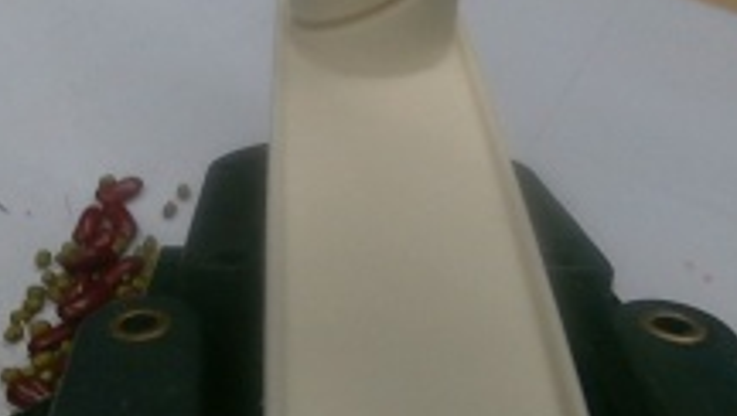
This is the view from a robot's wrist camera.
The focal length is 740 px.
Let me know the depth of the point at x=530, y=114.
around 11.3 in
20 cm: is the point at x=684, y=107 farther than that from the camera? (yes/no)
yes
